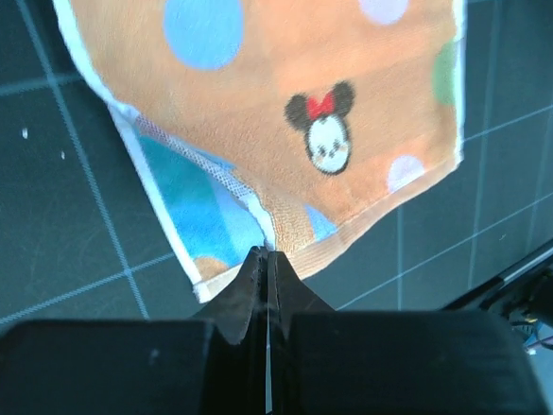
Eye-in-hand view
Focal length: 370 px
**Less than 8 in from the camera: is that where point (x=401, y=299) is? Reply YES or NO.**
NO

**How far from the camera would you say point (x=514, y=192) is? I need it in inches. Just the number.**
15.4

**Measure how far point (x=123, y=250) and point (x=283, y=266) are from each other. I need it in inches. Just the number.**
5.0

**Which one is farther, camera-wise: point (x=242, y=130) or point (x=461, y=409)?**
point (x=242, y=130)

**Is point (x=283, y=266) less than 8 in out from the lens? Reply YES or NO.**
YES

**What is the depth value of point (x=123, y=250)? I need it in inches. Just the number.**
8.3

